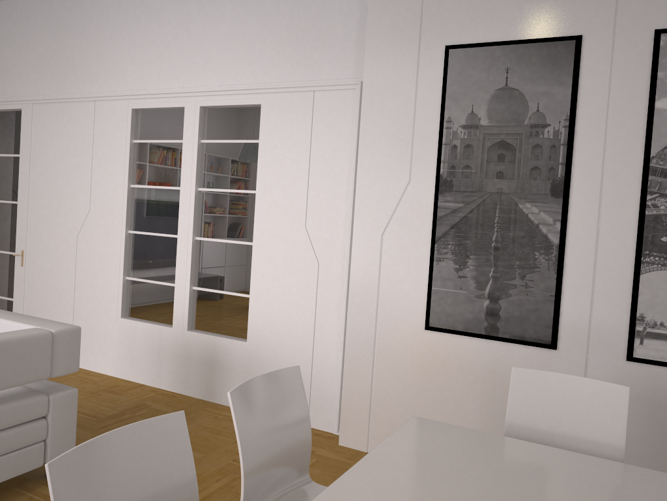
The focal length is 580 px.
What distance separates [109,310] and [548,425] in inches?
157

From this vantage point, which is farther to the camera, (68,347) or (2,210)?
(2,210)

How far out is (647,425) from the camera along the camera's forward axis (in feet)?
10.2

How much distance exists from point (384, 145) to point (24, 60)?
4.05 metres

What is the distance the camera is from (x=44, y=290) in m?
5.57

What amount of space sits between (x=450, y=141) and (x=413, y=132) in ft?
0.85

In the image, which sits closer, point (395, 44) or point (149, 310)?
point (395, 44)

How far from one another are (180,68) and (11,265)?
13.0ft

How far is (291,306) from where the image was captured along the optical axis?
4307 millimetres

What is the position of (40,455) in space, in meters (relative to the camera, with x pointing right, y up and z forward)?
(-1.56, -1.15, 3.06)

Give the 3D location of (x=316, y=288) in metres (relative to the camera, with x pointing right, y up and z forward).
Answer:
(-0.12, -0.36, 4.21)

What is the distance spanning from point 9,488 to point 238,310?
1.95 m

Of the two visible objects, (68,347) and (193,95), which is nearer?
(68,347)

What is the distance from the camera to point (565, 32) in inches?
129

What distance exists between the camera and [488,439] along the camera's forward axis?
2.27 meters

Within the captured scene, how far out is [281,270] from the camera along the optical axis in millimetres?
4346

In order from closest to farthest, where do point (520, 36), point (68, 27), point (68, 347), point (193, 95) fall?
1. point (68, 347)
2. point (520, 36)
3. point (193, 95)
4. point (68, 27)

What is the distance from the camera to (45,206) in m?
5.56

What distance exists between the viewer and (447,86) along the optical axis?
358cm

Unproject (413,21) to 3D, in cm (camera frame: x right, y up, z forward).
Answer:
(51, 138, 369)

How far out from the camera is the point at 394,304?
12.3 feet

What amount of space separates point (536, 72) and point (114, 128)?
3.60 metres

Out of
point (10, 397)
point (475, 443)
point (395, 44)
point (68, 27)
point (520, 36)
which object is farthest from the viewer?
point (68, 27)
